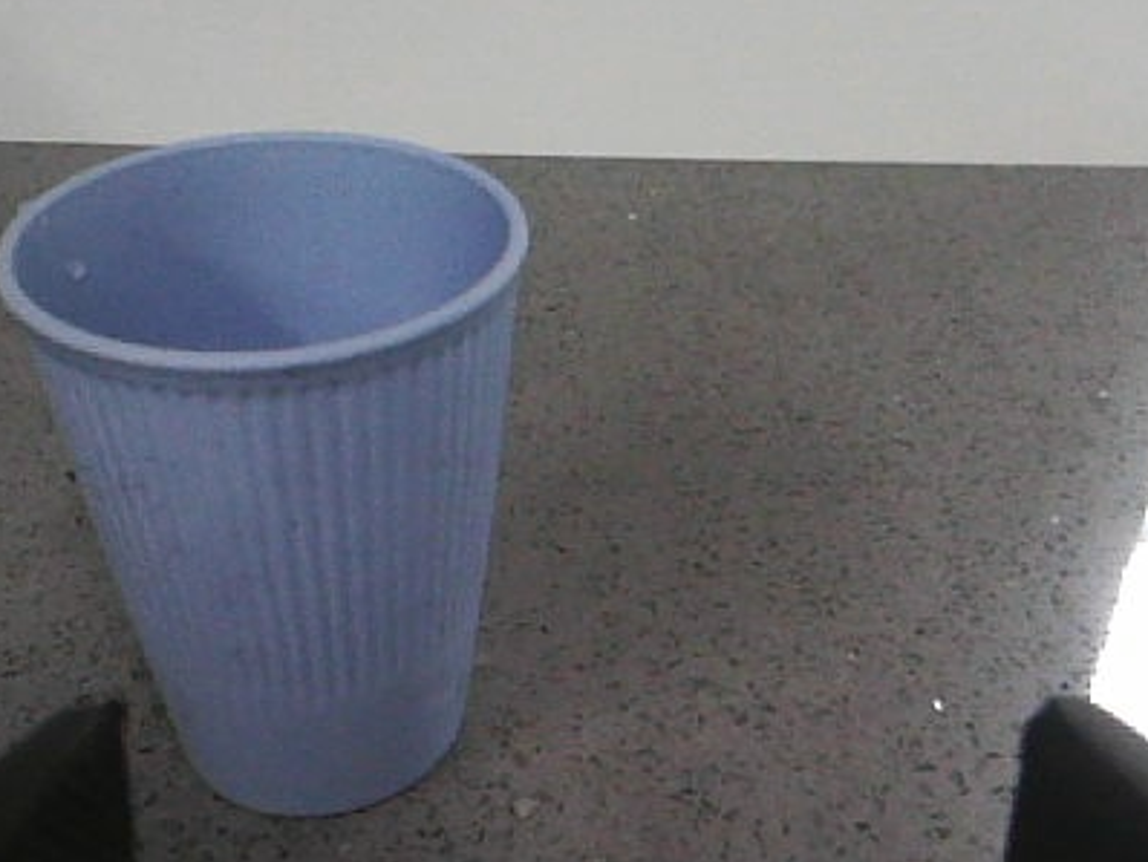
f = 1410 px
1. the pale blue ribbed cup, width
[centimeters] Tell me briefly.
Best guess: 7.2 cm.
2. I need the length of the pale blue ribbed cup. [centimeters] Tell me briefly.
Maybe 12.1 cm.
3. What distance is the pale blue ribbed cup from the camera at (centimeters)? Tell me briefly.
20.8 cm from the camera.
